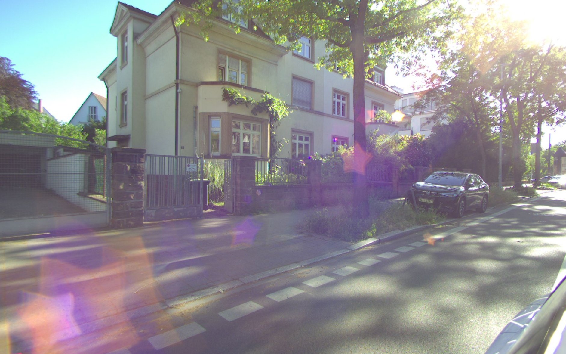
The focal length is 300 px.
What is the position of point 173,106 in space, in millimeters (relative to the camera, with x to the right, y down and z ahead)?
(-4933, -3091, 13425)

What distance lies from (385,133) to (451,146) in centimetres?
743

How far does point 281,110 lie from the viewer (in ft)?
51.6

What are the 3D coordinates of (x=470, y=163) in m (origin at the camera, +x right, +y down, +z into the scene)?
(16.41, -1.18, 26.26)

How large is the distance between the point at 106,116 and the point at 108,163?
704 inches

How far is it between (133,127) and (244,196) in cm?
980

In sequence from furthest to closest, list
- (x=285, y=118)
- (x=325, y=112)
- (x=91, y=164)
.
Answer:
(x=325, y=112) > (x=285, y=118) > (x=91, y=164)

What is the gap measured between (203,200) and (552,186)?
36.1 m

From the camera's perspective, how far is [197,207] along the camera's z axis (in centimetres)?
842

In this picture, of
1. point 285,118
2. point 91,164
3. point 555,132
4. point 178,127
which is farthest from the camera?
point 555,132

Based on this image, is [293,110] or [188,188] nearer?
[188,188]

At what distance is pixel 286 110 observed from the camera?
15757mm

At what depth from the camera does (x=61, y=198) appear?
12.5 m

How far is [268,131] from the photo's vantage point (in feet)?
51.2

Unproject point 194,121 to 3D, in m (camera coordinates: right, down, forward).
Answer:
(-4.04, -2.44, 13.49)

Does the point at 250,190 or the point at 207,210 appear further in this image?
the point at 207,210

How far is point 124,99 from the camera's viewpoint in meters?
17.2

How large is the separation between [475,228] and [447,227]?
73cm

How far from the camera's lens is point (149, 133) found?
51.6ft

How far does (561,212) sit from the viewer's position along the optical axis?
39.2ft

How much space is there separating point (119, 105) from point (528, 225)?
1953cm

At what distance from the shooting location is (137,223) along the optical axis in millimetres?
7150

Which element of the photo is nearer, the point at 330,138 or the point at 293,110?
the point at 293,110
